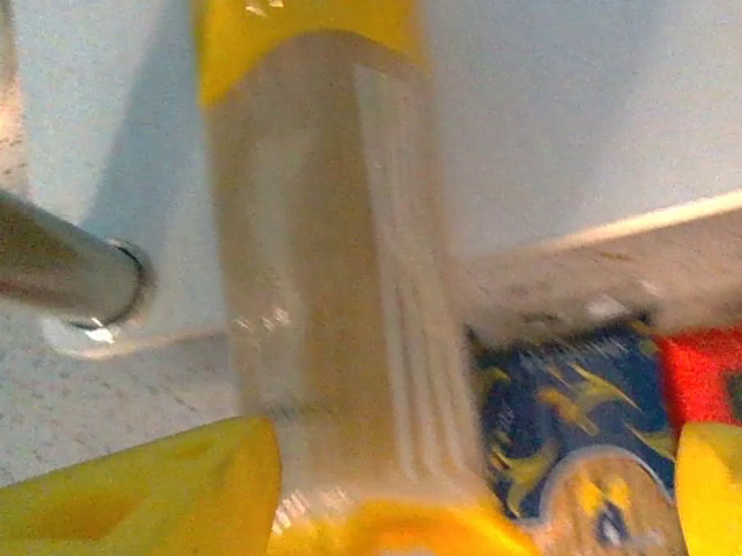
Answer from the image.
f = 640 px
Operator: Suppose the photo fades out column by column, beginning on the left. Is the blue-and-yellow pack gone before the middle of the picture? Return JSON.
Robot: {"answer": "no"}
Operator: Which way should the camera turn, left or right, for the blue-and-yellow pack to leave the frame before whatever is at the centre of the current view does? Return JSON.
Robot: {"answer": "left"}
